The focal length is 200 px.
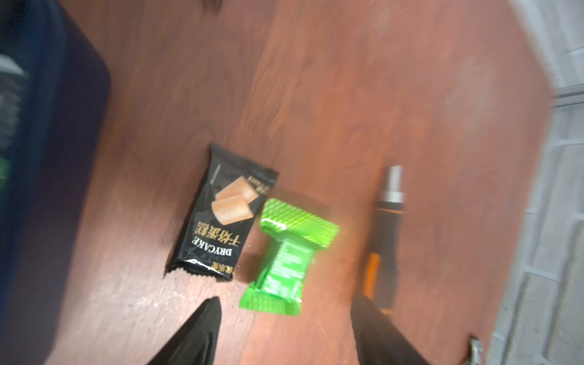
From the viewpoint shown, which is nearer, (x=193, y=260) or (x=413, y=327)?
(x=193, y=260)

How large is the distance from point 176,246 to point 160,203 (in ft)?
0.09

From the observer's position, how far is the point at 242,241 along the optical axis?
14.3cm

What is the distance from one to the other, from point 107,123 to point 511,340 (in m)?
0.74

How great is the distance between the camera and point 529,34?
0.34 metres

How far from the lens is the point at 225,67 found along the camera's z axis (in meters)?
0.14

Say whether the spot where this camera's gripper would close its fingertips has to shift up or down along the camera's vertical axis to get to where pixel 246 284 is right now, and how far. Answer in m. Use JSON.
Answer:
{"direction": "down", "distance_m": 0.023}

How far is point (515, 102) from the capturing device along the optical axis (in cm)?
34.6

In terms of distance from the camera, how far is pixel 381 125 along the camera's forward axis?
0.691 ft

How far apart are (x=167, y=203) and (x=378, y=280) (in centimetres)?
20.1

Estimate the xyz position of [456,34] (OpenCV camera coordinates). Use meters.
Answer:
(0.210, -0.177, 0.254)

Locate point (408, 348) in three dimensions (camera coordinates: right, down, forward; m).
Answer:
(0.037, 0.046, 0.062)

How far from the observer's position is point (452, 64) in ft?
0.84

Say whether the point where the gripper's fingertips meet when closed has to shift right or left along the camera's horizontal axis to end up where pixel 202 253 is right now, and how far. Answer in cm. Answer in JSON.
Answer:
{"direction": "left", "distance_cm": 5.4}

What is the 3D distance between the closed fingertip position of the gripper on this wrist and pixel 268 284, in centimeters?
6.1

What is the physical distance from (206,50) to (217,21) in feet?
0.07

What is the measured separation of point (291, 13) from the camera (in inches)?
6.18

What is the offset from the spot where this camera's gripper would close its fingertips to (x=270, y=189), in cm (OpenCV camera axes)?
(-1.3, -4.8, 5.5)

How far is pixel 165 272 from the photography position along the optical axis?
0.14 m

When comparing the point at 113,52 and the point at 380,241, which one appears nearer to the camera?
the point at 113,52

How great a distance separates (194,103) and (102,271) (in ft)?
0.36

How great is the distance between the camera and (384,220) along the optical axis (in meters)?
0.22

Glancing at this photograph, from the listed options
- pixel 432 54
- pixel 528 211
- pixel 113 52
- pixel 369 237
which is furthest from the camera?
pixel 528 211

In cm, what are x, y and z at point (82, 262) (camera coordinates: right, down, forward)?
(-11.9, 4.1, 11.8)

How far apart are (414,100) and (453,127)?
0.09 meters

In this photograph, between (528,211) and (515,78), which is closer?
(515,78)

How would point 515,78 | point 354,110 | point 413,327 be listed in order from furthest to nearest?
point 515,78
point 413,327
point 354,110
